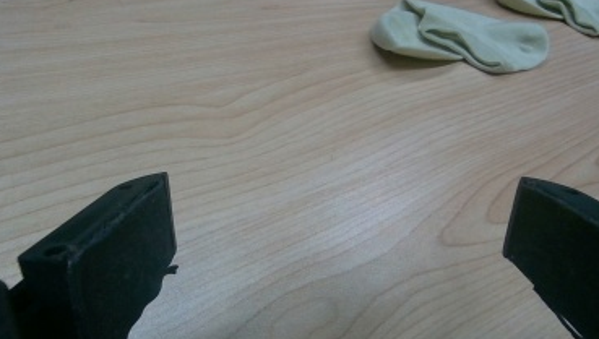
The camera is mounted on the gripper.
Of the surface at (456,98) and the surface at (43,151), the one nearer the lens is the surface at (43,151).
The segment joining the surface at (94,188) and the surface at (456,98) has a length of 203 mm.
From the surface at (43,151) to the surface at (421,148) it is 179 mm.
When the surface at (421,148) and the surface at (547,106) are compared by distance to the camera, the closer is the surface at (421,148).
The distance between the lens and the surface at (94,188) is 146 mm.
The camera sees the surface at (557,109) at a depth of 220 mm.
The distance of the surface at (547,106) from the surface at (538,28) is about 82 mm.
